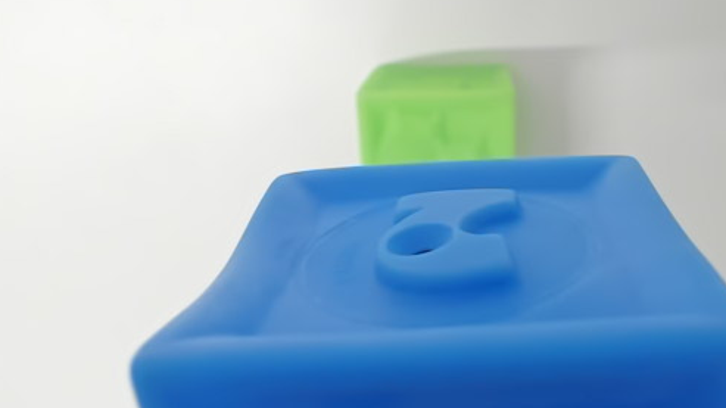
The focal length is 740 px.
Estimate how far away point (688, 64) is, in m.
0.30
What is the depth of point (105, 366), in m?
0.34
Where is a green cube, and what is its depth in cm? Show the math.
Location: (421, 114)
Opposite edges: (360, 113), (514, 113)
Span in the image = 514 - 360 = 154 px
Physical span ≈ 5.2 cm
Depth = focal length · physical span / span in the image = 740 · 5.2 / 154 = 25.0 cm
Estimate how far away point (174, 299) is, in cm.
33.0
